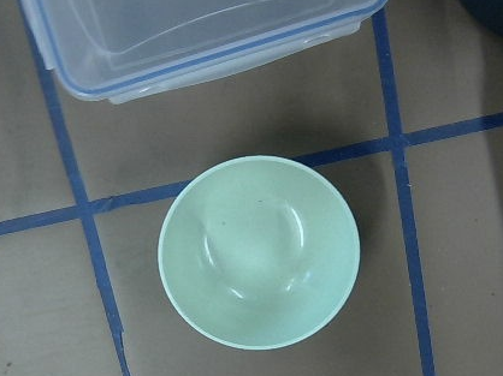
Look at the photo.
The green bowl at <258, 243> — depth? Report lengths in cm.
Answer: 42.8
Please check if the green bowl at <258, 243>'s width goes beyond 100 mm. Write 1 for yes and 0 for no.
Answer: 1
